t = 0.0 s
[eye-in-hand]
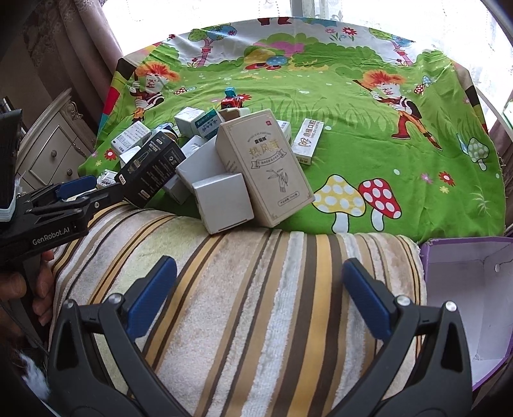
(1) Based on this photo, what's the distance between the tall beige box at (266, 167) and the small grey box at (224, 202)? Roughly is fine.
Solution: around 44 mm
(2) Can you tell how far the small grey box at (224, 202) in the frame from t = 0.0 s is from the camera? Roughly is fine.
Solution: around 154 mm
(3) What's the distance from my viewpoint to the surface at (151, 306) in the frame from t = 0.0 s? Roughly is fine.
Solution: around 73 mm
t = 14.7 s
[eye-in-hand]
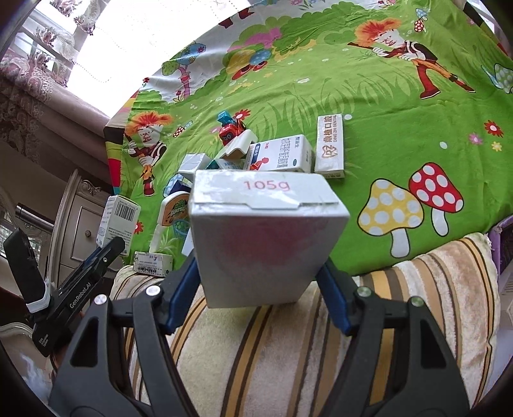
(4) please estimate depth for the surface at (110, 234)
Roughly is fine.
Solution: around 177 mm
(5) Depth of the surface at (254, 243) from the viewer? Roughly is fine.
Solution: around 77 mm
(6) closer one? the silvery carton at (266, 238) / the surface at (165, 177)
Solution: the silvery carton at (266, 238)
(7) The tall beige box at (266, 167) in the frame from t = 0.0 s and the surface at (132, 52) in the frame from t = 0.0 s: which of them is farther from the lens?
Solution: the surface at (132, 52) in the frame from t = 0.0 s
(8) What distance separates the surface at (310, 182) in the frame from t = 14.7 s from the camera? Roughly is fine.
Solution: around 88 mm
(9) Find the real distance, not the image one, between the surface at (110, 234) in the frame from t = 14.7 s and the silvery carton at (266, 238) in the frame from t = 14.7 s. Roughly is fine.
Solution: around 203 mm
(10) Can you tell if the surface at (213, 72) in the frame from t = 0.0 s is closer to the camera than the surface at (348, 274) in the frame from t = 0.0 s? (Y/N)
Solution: N
